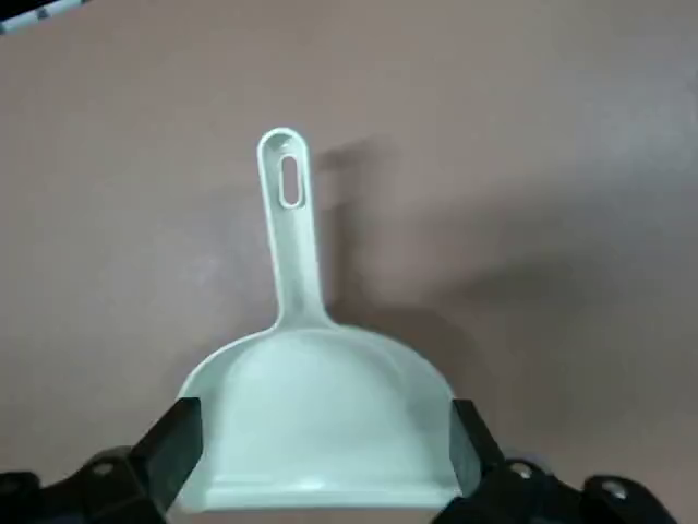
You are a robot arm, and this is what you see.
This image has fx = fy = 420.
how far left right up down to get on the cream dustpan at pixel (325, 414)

Relative to where the gripper currently aims, the cream dustpan at pixel (325, 414) lies 9 mm to the left and 53 mm down.

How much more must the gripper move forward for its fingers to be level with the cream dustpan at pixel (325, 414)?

The axial distance from the jaws to the cream dustpan at pixel (325, 414) is 100 mm.

